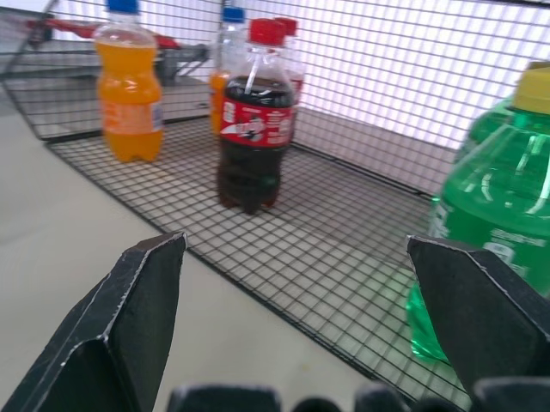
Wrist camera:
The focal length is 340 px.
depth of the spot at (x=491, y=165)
15.5 centimeters.
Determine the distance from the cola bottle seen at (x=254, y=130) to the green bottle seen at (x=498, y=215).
18.5 centimeters.
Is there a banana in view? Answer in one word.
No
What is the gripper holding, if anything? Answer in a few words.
Nothing, it's open and empty
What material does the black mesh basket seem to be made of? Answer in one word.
Metal
